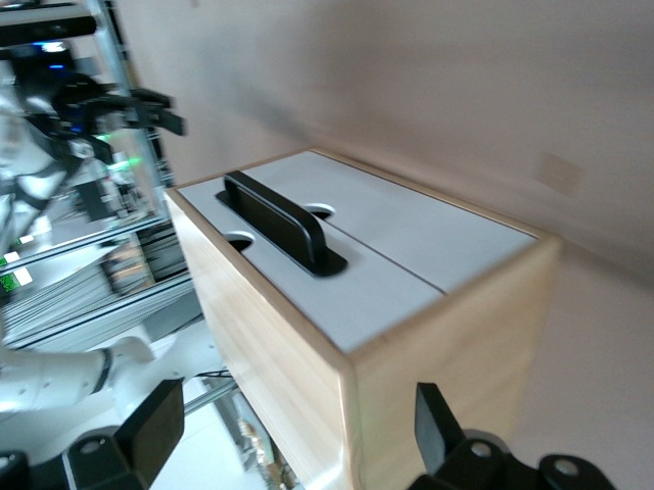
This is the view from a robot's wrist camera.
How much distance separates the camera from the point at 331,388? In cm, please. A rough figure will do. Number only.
22

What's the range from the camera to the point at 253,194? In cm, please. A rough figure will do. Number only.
34

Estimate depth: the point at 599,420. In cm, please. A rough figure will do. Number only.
32

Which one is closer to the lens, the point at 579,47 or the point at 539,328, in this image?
point at 579,47

